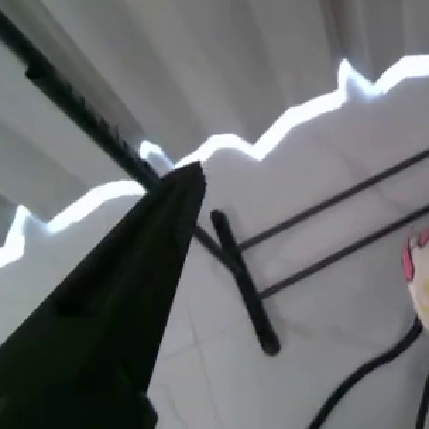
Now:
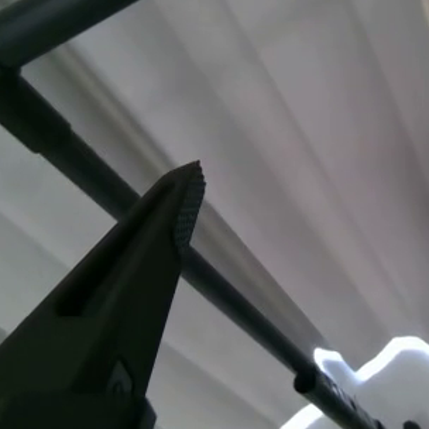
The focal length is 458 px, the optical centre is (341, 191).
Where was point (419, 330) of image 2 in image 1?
[236, 129]
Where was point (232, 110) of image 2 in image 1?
out of view
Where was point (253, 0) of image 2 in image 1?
out of view
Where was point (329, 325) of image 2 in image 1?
[144, 108]
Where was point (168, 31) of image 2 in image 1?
out of view
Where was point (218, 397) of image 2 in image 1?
[21, 161]
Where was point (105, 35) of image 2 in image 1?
out of view
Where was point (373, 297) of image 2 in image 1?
[189, 86]
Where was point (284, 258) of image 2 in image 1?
[88, 21]
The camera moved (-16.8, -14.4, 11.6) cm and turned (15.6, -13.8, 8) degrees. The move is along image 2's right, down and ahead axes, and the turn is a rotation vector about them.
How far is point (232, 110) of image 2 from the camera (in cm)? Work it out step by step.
Same point in image 1: out of view, so can't triangulate
Depth by eye ≈ 66.3 cm
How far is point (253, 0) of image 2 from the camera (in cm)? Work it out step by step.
Same point in image 1: out of view, so can't triangulate
Depth by eye ≈ 58.5 cm
